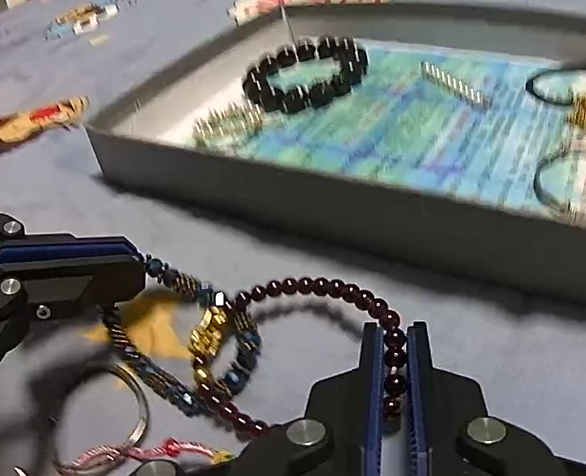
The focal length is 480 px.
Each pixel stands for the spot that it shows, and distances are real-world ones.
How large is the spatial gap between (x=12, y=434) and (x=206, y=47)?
0.251m

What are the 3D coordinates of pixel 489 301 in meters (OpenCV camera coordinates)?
(0.061, 0.020, 0.139)

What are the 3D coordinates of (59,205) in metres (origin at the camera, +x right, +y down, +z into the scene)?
(-0.128, -0.016, 0.239)

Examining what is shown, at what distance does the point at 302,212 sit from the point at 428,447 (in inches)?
4.17

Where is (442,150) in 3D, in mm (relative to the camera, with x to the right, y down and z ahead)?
(66, -39, 206)

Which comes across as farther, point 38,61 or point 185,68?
point 38,61

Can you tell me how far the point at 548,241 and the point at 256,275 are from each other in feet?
0.329

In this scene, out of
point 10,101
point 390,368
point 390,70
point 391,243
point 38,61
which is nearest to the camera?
point 390,368

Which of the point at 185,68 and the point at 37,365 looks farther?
the point at 185,68

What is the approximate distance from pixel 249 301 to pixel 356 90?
0.154 m

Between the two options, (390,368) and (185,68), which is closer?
(390,368)

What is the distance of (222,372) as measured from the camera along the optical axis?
149mm

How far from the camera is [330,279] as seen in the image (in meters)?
0.164

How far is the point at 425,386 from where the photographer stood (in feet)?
0.304

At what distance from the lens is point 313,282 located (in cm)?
15.0

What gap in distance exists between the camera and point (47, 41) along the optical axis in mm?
503

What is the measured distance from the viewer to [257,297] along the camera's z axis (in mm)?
156

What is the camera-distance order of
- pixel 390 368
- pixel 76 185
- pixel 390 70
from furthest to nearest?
1. pixel 390 70
2. pixel 76 185
3. pixel 390 368

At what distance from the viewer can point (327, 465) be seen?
0.252ft

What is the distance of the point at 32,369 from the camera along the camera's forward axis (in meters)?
0.172

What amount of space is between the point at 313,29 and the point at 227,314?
0.252 m

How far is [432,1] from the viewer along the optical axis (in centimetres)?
27.2

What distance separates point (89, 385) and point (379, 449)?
0.124m
